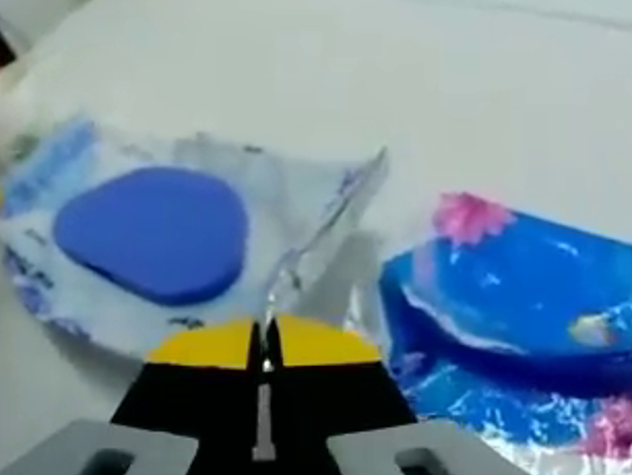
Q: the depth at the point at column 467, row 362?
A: Approx. 14.7 cm
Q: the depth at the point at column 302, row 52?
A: Approx. 29.1 cm
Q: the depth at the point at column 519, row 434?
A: Approx. 13.6 cm
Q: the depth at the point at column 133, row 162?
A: Approx. 22.2 cm
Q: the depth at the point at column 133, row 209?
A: Approx. 18.8 cm
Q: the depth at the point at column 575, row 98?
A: Approx. 21.3 cm
